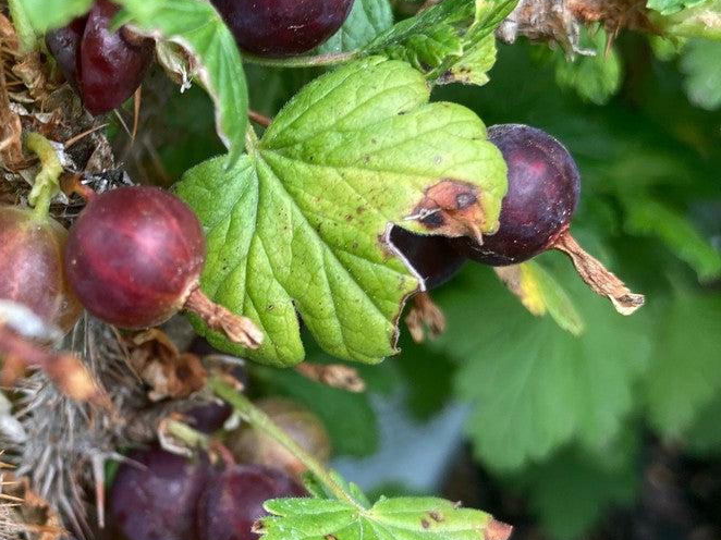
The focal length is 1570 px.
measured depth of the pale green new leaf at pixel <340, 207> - 0.140 m.
